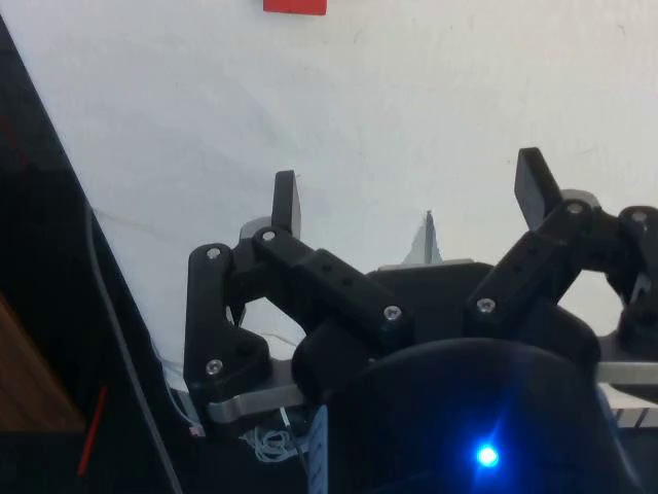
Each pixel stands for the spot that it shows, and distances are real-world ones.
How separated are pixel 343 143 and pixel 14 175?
115.0 cm

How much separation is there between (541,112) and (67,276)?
1.033 meters

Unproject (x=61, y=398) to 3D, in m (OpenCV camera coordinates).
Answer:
(-0.452, 0.236, 1.058)

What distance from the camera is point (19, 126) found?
1498 mm

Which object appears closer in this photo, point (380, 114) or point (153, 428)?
point (380, 114)

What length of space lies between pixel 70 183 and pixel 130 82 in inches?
38.39

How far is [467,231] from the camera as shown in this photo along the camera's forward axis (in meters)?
0.722

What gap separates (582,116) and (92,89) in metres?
0.472

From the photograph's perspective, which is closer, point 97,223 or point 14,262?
point 97,223

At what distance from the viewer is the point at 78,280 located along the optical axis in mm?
1296

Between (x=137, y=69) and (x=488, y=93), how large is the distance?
32.9cm

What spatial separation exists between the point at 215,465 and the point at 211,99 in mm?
732

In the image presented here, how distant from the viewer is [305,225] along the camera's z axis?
2.371ft

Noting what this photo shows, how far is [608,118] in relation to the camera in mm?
613

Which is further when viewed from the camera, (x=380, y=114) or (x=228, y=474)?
(x=228, y=474)

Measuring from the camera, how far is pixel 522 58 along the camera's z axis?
0.569 meters

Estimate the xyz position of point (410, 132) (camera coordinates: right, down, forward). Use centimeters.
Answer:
(8.0, -12.6, 62.8)

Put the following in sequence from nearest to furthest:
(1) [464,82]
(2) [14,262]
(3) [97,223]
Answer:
1. (1) [464,82]
2. (3) [97,223]
3. (2) [14,262]

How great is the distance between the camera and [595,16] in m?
0.541

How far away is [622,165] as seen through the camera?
653 mm

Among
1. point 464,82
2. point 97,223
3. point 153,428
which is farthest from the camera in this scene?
point 97,223

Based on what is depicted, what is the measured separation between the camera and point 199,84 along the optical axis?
59.4cm

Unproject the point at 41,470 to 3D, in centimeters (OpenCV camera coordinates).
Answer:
(-51.0, 37.5, 111.3)
